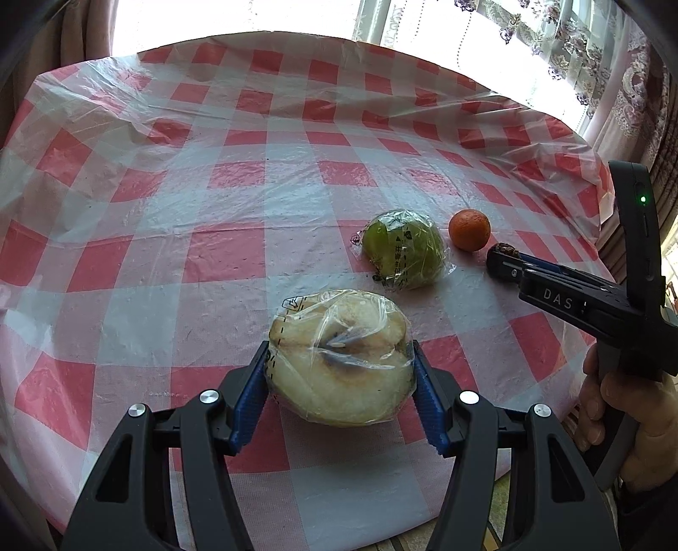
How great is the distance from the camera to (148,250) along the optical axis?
15.4 centimetres

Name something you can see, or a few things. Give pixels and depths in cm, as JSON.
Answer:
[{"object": "wrapped pale fruit", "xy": [341, 356], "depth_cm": 9.9}]

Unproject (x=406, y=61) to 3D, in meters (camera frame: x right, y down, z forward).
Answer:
(0.143, -0.476, 0.403)

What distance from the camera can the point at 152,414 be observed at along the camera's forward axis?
0.06 metres

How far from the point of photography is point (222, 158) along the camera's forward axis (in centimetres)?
25.2

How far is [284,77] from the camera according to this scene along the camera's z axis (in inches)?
14.20

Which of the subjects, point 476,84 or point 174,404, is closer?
point 174,404

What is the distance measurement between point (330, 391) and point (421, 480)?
0.07 metres

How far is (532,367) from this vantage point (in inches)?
5.78

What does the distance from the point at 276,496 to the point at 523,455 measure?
0.10 meters

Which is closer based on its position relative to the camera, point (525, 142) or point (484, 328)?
point (484, 328)

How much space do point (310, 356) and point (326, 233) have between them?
116 millimetres

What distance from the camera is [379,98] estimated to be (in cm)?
41.3

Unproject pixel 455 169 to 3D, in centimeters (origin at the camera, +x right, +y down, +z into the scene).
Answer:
(17.8, -17.3, 35.0)

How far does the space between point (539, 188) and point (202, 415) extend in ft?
1.96

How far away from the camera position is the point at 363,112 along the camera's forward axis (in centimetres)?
41.2

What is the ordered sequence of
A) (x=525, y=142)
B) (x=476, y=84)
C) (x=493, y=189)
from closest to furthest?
(x=493, y=189), (x=525, y=142), (x=476, y=84)

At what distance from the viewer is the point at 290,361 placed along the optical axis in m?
0.10
